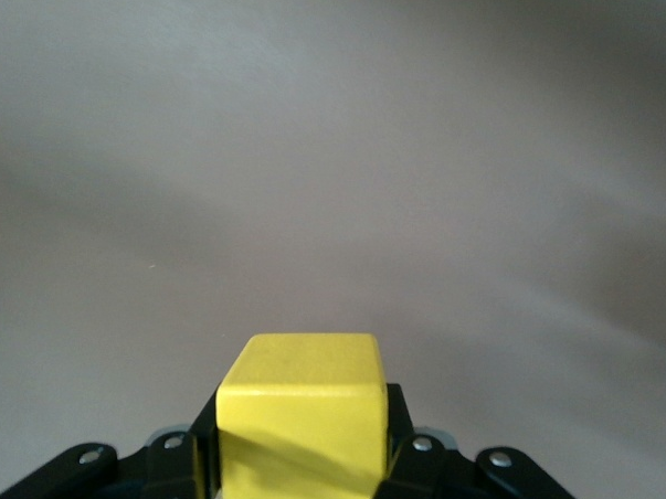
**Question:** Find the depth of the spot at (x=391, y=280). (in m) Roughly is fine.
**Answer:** 0.38 meters

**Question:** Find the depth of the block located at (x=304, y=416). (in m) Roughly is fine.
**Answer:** 0.12 meters

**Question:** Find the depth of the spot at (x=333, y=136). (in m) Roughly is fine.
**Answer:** 0.36 meters

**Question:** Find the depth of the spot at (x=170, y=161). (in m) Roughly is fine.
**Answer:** 0.37 meters

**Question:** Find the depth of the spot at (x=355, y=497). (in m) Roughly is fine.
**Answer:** 0.13 meters

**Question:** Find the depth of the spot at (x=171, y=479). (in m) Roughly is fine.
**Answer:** 0.10 meters

